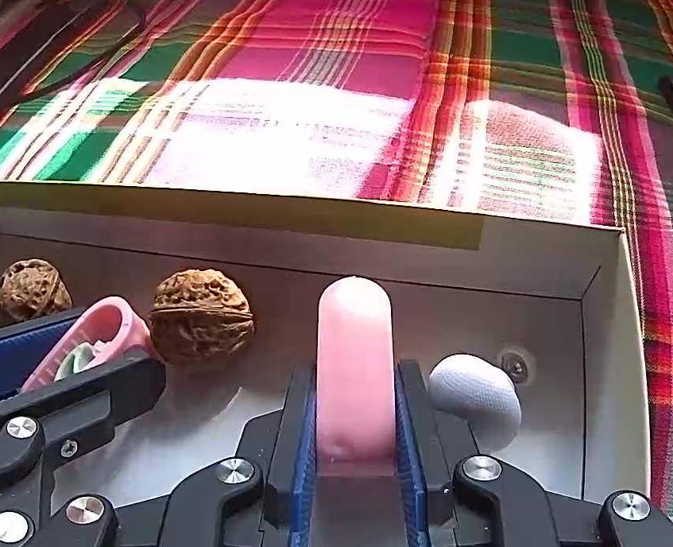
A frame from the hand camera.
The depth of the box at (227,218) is 0.138 m.
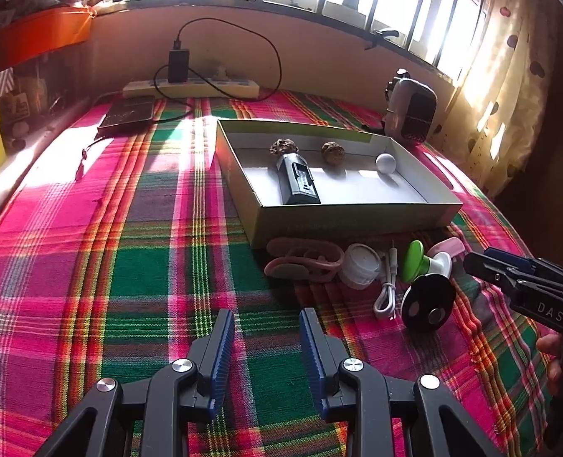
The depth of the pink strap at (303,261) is 0.150 m.
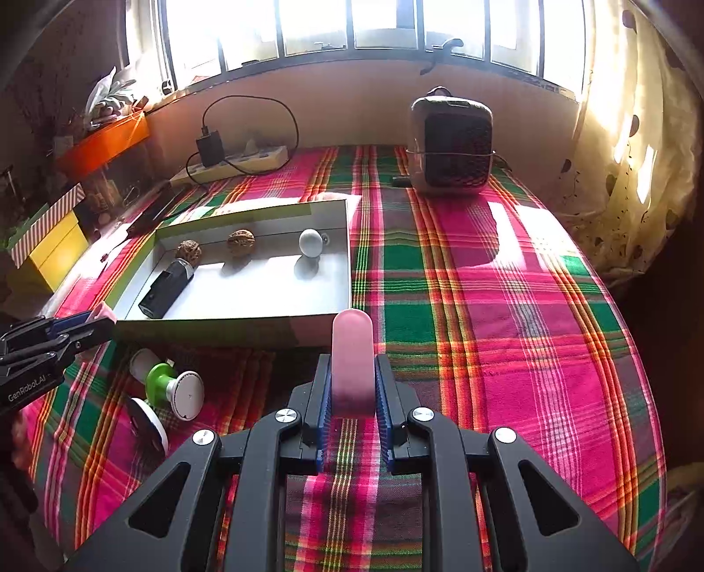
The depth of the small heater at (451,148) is 0.276 m.
